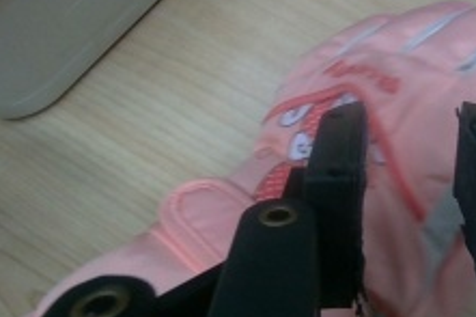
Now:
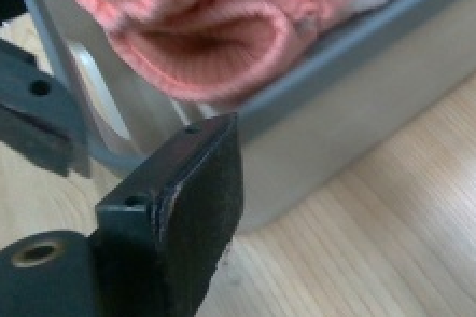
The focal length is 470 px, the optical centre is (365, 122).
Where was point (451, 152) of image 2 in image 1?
[212, 2]
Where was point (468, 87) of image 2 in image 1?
out of view
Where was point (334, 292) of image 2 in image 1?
[134, 131]
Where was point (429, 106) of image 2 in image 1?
out of view
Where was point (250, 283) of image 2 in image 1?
[52, 152]
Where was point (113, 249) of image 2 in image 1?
on the gripper
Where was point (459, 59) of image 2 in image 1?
out of view
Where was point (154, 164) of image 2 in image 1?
on the gripper
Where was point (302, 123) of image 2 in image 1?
out of view
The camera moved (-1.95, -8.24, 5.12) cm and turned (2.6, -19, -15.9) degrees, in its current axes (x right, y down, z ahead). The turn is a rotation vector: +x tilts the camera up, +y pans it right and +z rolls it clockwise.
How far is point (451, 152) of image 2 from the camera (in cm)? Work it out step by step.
Match in image 1: (212, 2)
Lens distortion: small
With the camera's turn undone = (212, 2) rotated by (-2.6, 19, 15.9) degrees = (405, 14)
Disparity in y = 14 - 152 = -138 px
Pixels from centre = 14 - 122 = -108 px
Depth = (focal length × move down - pixels from centre × move ahead) / disparity = (470 × (-8.24) - (-108) × 5.12) / (-138) = (-3872.8 - (-552.96)) / (-138) = -3319.84 / (-138) = 24.1 cm
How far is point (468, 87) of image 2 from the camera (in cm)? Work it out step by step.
Match in image 1: out of view, so can't triangulate
Depth ≈ 26.1 cm
